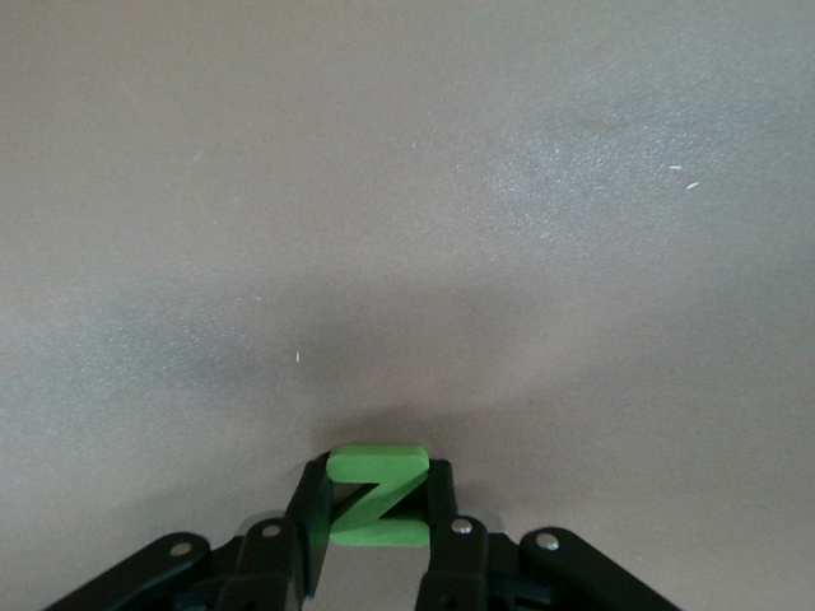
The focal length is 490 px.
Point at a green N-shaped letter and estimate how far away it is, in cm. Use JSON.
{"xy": [395, 467], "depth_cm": 14.7}
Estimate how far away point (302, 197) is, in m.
0.151
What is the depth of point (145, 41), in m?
0.150
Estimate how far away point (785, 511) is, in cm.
15.3
